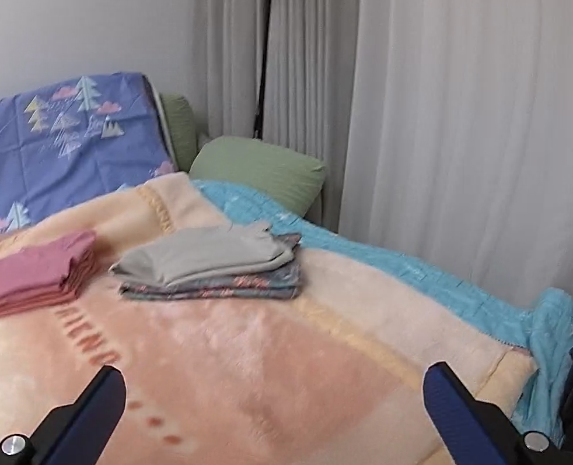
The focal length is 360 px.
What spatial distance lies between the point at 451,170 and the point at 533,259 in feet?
0.95

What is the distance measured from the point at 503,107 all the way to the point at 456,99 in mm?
121

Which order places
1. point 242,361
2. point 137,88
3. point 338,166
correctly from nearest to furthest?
point 242,361 < point 338,166 < point 137,88

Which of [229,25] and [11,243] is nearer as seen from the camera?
[11,243]

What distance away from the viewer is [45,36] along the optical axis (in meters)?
1.01

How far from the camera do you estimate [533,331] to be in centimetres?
35.4

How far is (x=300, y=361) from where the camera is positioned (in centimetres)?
28.7

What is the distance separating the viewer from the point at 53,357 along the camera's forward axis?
0.26m

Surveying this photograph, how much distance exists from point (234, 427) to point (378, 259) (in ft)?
1.33

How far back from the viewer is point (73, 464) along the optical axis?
0.06 m

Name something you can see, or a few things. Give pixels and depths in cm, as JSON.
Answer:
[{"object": "peach blanket", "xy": [283, 411], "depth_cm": 23.6}]

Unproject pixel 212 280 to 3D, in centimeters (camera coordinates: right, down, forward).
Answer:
(-8.0, 5.1, 37.8)

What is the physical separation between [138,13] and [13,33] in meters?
0.56

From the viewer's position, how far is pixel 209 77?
1.43 m

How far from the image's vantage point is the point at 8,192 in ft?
2.89

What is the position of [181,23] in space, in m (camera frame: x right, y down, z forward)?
(-0.481, -0.991, 1.419)

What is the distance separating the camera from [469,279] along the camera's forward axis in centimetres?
81.0

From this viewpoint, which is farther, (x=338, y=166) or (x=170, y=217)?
(x=338, y=166)
